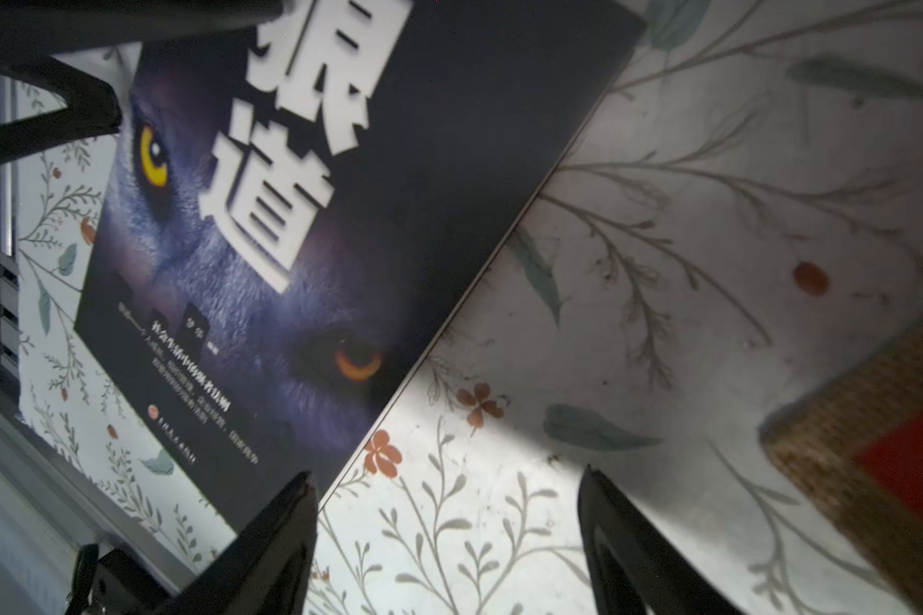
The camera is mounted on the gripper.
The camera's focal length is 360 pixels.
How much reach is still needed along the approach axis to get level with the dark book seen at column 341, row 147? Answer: 2.1 inches along the approach axis.
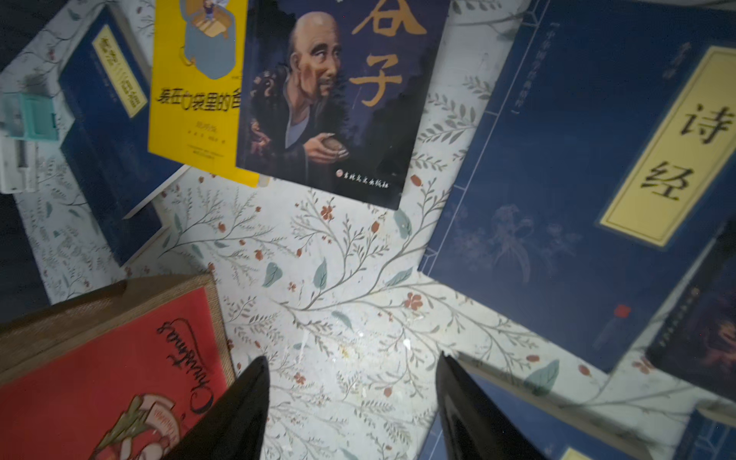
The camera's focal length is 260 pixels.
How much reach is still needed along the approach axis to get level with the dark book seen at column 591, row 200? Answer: 3.5 inches along the approach axis.
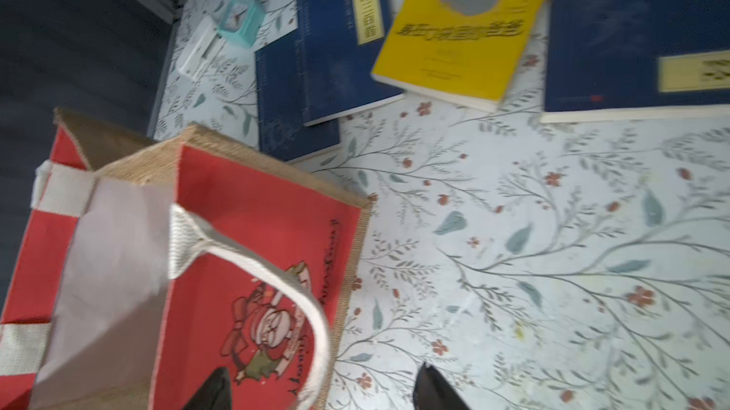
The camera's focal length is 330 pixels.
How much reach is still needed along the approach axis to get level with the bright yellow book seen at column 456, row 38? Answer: 13.0 inches along the approach axis.
